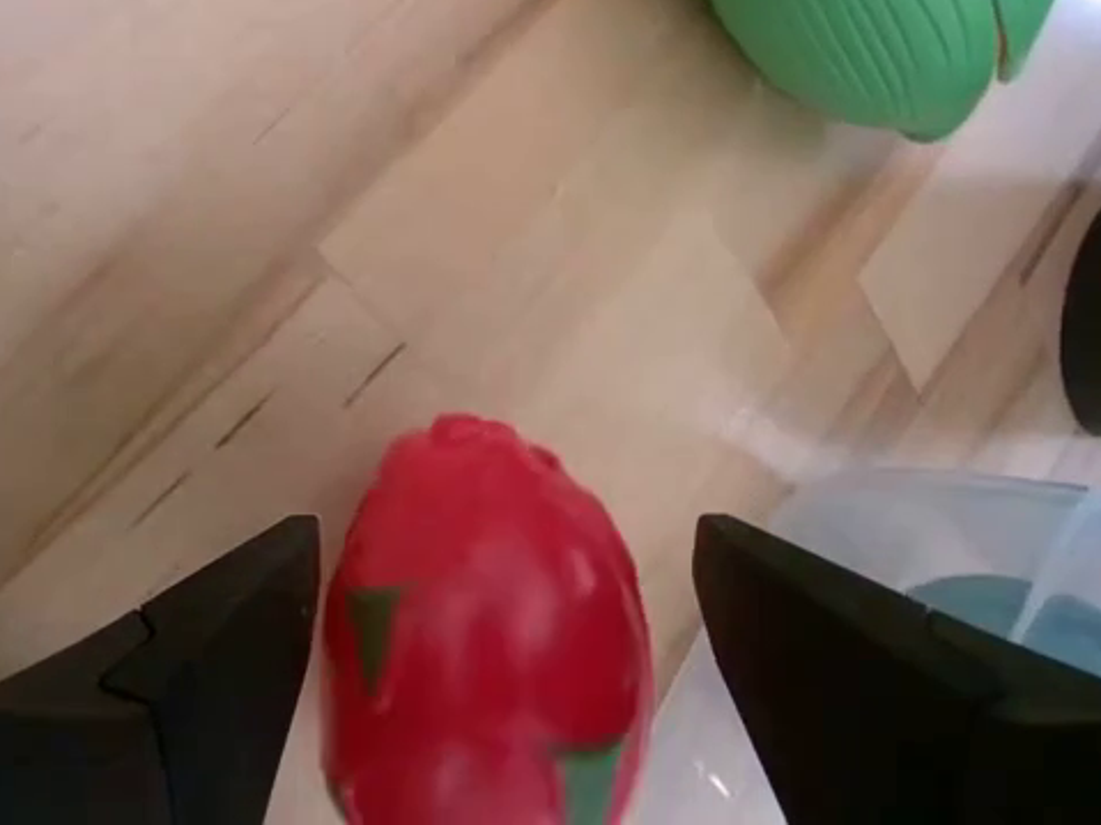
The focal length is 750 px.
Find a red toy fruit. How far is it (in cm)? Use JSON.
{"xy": [488, 683], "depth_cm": 8.6}
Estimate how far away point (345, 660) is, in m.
0.091
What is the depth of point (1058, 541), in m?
0.111
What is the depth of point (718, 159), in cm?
14.8
